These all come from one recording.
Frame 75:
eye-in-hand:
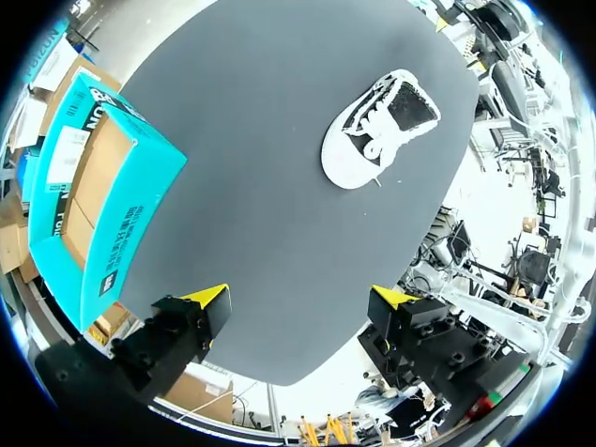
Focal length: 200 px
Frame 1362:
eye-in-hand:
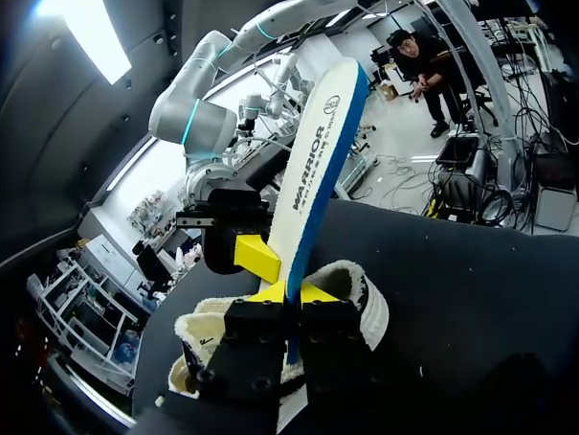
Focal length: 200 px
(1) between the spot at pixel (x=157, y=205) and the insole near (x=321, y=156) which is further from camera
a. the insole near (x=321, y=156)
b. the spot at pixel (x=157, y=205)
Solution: b
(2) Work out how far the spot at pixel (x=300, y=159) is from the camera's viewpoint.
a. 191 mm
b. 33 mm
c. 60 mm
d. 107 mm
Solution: d
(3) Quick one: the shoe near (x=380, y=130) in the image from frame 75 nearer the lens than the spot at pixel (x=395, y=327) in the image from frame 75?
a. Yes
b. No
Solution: b
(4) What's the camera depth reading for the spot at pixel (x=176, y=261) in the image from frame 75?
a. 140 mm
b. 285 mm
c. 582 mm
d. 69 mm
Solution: b
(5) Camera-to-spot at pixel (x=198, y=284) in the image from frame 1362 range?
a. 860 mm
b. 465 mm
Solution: b
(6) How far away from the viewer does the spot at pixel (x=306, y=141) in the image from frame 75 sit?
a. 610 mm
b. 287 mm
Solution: b
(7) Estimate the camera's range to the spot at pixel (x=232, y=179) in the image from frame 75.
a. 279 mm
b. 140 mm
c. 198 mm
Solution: a
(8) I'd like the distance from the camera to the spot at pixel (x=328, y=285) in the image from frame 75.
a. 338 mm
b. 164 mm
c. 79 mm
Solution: a
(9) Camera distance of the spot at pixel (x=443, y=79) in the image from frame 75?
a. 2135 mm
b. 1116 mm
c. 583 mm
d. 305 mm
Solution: d
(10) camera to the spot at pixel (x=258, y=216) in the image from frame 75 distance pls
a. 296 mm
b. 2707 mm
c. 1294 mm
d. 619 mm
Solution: a
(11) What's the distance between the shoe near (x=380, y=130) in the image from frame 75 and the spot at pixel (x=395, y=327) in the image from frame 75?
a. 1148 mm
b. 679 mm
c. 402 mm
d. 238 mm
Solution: d
